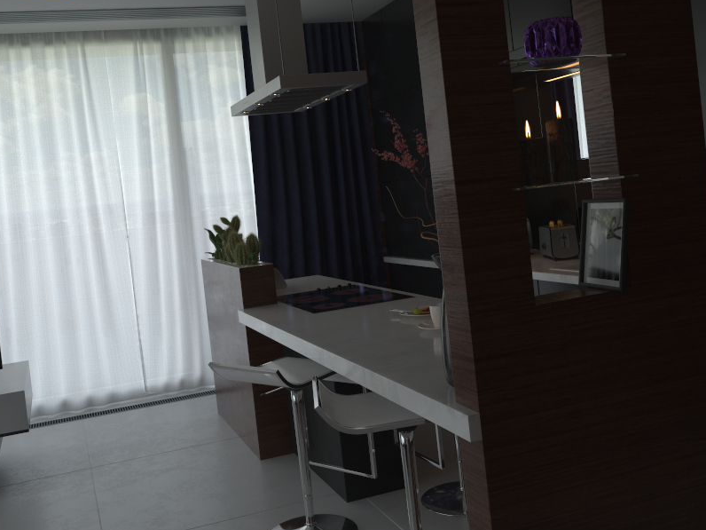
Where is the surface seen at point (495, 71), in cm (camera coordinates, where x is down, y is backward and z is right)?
(-44, -179, 33)

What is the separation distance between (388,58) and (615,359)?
12.9ft

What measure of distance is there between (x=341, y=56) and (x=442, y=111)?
4235 millimetres

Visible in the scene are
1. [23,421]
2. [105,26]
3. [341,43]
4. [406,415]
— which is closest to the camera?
[406,415]

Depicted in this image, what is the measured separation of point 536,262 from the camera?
457 centimetres

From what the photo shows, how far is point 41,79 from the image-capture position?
5.06 metres

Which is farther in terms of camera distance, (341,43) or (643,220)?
(341,43)

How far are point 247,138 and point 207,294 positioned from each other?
142 cm

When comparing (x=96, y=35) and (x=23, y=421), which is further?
(x=96, y=35)

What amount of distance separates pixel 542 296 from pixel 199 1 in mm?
3517

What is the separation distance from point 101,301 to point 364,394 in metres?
3.29

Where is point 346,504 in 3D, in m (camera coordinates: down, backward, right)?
(0.99, -3.33, -0.03)

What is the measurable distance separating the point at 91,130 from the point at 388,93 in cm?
209

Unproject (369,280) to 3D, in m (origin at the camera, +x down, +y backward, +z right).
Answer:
(0.12, -6.05, 0.12)

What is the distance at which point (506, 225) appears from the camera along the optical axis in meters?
1.82

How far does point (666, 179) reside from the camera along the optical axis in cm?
198

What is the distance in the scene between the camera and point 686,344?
6.62 ft

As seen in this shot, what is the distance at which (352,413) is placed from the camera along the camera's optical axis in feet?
7.76

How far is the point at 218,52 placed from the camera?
18.1 ft

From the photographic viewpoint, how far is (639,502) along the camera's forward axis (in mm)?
1986

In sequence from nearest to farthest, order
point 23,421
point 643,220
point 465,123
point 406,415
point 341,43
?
point 465,123, point 643,220, point 406,415, point 23,421, point 341,43

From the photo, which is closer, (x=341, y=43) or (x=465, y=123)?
(x=465, y=123)

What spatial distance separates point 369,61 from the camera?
18.9 ft
